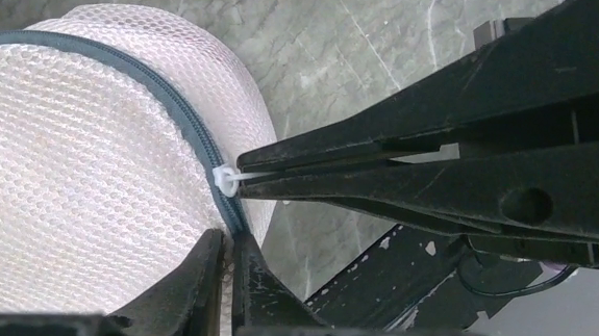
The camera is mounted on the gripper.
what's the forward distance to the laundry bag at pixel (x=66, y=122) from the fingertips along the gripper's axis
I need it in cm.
3.1 centimetres along the approach axis.
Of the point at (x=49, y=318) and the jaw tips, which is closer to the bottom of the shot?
The point at (x=49, y=318) is closer to the bottom edge than the jaw tips.
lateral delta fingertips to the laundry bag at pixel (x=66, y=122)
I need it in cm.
Close to 5.6 centimetres to the left.
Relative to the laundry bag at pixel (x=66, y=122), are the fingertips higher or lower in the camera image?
The fingertips are lower in the camera image.
